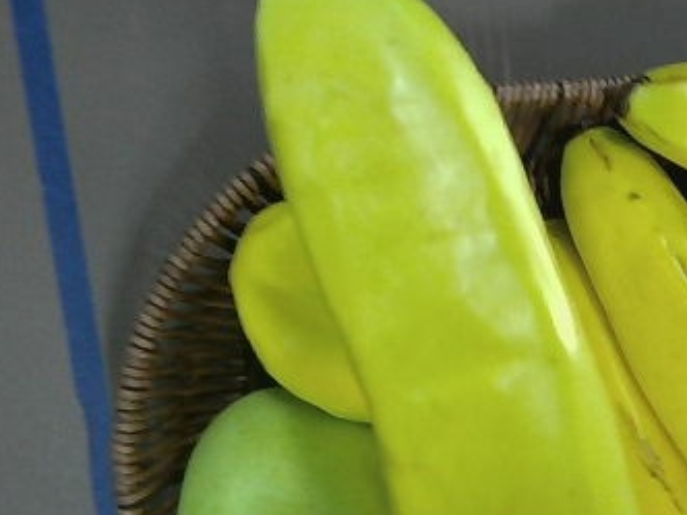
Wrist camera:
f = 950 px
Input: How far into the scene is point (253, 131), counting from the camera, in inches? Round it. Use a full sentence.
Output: The distance between the lens and point (253, 131) is 13 in.
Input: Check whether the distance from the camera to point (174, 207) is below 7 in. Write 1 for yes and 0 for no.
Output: 0
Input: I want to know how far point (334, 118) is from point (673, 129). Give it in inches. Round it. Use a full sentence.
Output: Point (334, 118) and point (673, 129) sit about 7 in from each other.
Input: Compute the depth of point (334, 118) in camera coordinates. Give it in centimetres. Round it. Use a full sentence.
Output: From where the picture was taken, point (334, 118) is about 15 cm away.
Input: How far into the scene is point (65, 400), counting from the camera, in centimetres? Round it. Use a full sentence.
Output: The camera is separated from point (65, 400) by 34 cm.
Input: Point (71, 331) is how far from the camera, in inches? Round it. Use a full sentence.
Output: The camera sees point (71, 331) at a depth of 13 in.
